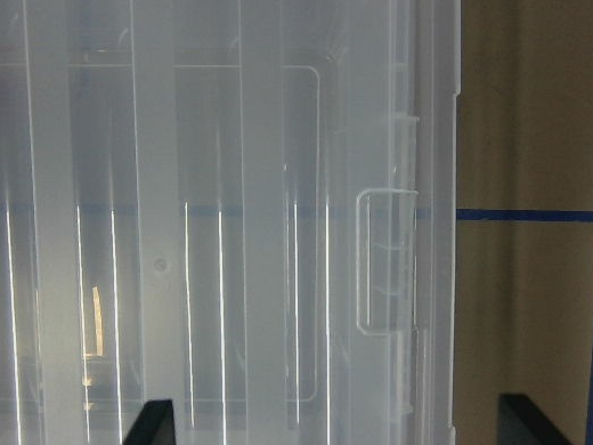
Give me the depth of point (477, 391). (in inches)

19.8

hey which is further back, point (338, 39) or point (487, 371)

point (487, 371)

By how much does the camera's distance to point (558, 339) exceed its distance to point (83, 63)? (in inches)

6.1

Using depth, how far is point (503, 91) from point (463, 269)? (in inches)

6.6

